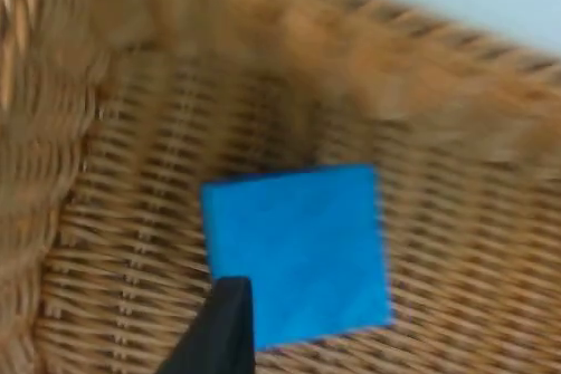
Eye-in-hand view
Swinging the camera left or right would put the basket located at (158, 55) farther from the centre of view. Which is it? Right.
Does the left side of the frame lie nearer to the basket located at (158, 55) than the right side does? Yes.
